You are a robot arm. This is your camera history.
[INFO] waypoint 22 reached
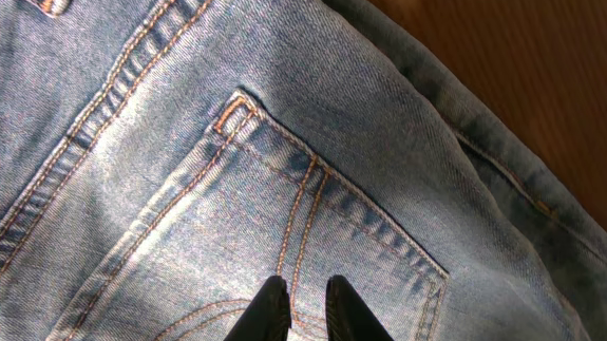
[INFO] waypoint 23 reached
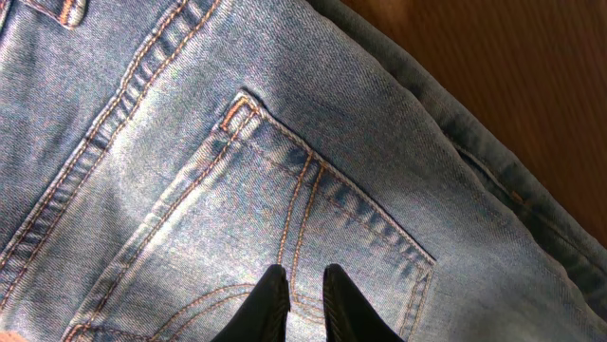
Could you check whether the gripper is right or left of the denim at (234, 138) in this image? right
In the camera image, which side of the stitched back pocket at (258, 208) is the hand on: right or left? right
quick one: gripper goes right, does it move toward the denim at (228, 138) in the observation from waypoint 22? no
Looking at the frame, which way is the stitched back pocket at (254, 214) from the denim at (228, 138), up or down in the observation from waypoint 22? down
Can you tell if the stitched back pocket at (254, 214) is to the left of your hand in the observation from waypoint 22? yes
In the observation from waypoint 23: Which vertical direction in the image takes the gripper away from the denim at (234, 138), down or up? down
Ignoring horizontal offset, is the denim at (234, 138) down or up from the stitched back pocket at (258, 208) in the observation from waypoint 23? up
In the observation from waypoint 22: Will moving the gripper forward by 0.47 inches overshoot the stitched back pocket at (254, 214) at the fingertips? no
